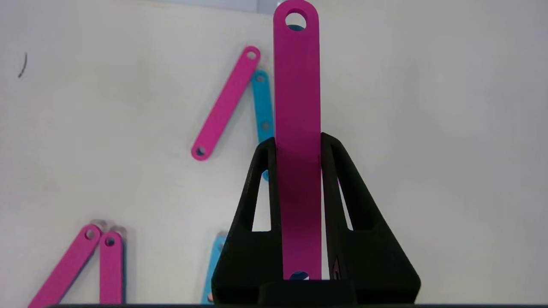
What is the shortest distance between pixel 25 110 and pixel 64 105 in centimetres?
3.8

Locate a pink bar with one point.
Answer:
(296, 128)

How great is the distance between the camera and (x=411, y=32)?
0.32 m

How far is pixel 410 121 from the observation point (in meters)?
0.31

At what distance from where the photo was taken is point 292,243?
5.12 inches

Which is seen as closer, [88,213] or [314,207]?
[314,207]

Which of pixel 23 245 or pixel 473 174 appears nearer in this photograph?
pixel 23 245

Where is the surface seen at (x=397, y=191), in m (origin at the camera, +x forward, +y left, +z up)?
(0.306, -0.133, -0.037)

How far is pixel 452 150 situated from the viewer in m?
0.32

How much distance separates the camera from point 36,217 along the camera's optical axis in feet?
0.90

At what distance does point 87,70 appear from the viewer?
0.29 m

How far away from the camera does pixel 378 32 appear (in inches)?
12.60

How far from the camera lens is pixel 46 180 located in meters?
0.28

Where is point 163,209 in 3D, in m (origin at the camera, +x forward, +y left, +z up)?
(0.285, 0.116, -0.053)

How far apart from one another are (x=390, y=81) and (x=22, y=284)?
43.0 cm

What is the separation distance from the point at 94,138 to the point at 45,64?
95mm

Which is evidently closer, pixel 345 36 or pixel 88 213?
pixel 88 213

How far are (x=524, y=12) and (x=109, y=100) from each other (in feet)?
1.61
